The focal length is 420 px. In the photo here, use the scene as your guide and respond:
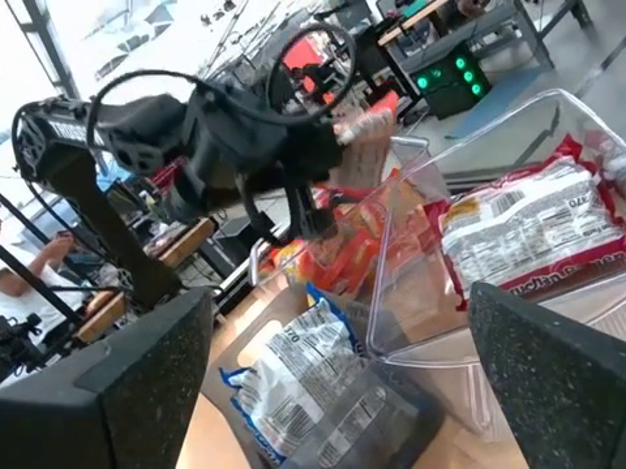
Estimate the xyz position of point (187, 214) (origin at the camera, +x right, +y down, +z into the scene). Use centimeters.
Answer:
(-12.3, -2.0, 40.8)

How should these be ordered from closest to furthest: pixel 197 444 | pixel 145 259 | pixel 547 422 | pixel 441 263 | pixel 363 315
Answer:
1. pixel 547 422
2. pixel 363 315
3. pixel 441 263
4. pixel 197 444
5. pixel 145 259

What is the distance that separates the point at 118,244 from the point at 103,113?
9.76 inches

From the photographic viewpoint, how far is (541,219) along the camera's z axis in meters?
0.30

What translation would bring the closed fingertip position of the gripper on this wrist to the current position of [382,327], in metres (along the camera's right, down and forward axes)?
(0.032, 0.035, 0.131)

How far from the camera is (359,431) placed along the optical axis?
25.0 centimetres

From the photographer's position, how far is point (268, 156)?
33.5 cm

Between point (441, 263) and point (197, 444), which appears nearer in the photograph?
point (441, 263)

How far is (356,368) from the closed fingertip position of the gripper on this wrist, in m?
0.16

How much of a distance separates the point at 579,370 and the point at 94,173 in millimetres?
623

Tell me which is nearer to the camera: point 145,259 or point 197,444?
point 197,444

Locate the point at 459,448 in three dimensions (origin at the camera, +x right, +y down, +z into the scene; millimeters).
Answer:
(95, 140, 276)

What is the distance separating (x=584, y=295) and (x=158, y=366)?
0.594 feet

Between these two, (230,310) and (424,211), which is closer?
(424,211)

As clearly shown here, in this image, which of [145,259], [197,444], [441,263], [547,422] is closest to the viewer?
[547,422]

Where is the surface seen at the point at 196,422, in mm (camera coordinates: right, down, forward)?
(-153, 246, 544)

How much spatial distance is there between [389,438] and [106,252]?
529 mm

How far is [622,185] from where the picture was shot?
26.5cm

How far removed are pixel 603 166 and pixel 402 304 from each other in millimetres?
169

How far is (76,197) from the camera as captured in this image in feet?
1.86

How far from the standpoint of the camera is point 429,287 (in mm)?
350

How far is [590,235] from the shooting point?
11.19 inches

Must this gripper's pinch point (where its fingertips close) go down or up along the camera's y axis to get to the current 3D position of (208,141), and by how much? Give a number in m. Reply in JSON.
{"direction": "up", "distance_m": 0.094}

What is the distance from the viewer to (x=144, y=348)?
0.07 m

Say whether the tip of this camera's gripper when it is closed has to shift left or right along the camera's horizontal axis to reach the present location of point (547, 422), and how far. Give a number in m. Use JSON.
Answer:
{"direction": "right", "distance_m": 0.036}

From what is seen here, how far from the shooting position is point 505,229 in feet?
1.03

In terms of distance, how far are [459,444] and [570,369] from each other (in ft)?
0.79
